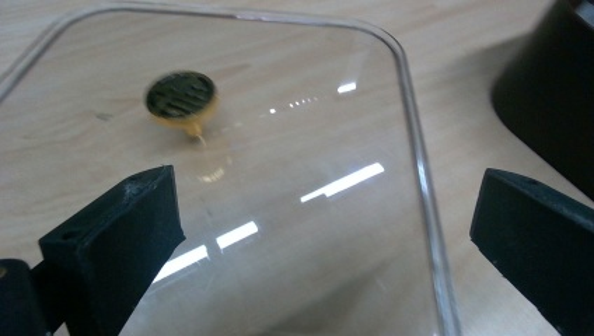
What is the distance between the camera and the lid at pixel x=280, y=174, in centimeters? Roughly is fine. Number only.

16

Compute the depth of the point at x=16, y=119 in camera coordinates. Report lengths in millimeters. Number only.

172

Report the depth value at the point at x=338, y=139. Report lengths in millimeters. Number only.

174

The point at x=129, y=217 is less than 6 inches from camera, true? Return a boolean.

true

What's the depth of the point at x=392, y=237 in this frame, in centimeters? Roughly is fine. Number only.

14

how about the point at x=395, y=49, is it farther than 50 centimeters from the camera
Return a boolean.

false

